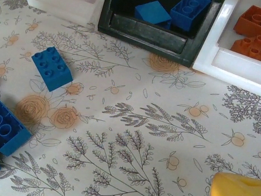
| the single blue block near 52,68 separation from fingertips (inches) | 7 |
